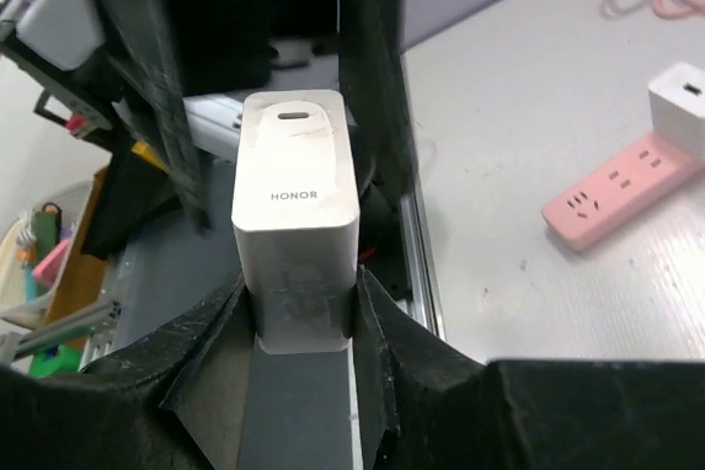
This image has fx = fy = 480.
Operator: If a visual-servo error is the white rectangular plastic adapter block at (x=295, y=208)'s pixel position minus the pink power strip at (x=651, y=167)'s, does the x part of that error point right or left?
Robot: Left.
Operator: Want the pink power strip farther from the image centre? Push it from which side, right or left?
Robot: Left.
